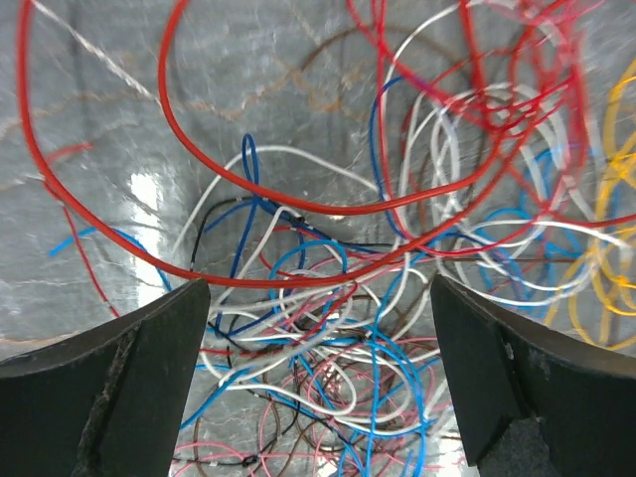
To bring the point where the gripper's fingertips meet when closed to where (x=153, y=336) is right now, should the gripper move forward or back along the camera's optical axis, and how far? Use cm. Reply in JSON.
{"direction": "back", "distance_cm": 4.9}

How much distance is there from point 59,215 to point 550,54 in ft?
0.872

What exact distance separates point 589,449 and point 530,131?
0.644 ft

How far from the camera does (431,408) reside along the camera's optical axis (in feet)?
0.768

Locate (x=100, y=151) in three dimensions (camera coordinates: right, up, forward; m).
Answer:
(-0.102, 0.040, 0.176)

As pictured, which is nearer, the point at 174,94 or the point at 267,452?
the point at 174,94

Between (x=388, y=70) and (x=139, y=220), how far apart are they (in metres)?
0.143

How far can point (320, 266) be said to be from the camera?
0.675 ft

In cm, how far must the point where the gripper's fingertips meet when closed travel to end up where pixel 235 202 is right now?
7.0

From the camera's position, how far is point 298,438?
0.719ft

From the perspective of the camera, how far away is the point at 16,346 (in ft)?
0.596

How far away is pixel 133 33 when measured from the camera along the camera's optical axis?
0.558 ft

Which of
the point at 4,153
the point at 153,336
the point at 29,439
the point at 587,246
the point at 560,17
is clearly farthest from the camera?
the point at 587,246

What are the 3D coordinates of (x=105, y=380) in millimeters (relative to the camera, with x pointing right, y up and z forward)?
(-44, -28, 78)

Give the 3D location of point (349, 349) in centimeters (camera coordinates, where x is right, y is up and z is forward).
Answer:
(1.4, -5.9, 21.1)

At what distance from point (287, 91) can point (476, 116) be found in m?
0.103

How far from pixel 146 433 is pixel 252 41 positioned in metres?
0.165

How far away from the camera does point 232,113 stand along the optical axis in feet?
0.605

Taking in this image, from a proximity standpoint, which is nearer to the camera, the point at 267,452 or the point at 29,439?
the point at 29,439

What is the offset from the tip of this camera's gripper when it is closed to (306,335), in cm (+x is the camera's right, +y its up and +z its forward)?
(-0.7, -3.2, 5.6)

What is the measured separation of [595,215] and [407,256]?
0.129 meters

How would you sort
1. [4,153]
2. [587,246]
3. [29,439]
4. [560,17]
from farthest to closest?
[587,246] → [560,17] → [4,153] → [29,439]

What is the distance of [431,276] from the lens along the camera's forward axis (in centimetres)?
21.9

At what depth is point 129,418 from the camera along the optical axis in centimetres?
8.7

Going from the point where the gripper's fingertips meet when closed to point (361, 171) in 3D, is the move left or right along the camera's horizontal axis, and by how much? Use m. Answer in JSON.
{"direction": "right", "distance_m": 0.021}

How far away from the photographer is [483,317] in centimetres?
10.2

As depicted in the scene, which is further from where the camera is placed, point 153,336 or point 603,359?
point 153,336
